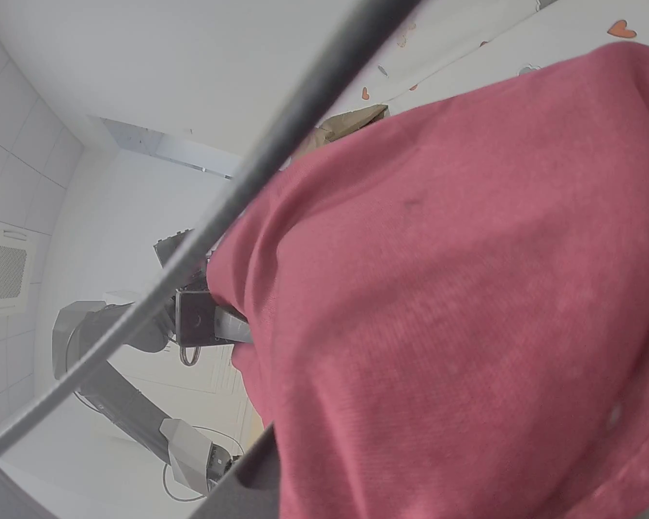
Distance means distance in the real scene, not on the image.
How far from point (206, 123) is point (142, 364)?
7.745 ft

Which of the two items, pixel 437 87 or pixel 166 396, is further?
pixel 166 396

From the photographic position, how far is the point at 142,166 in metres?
2.65

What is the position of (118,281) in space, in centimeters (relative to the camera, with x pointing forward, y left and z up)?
(213.9, 210.7, -20.2)

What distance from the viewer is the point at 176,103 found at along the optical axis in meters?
1.44

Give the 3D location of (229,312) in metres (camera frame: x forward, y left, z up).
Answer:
(0.199, 0.079, -0.043)

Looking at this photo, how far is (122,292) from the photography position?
2124 millimetres

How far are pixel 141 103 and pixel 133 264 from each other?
5.185ft

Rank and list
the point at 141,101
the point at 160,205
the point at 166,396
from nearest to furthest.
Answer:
the point at 141,101, the point at 166,396, the point at 160,205

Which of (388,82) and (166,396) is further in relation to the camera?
(166,396)

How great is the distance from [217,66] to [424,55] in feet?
3.85

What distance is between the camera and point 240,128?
1625 millimetres

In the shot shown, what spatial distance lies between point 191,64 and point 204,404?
287.4 centimetres

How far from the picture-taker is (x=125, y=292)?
2.14 meters

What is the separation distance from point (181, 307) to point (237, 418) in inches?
111.29

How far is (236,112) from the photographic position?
57.54 inches

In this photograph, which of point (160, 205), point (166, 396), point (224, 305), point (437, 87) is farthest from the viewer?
point (160, 205)

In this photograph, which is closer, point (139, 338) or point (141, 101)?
point (139, 338)

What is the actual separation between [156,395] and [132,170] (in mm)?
2610

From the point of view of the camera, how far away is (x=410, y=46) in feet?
1.39

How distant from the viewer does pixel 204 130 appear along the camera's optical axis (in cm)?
175.7

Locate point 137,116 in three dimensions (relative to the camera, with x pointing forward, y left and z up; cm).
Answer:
(164.6, 156.0, 120.4)

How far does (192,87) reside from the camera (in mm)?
1268
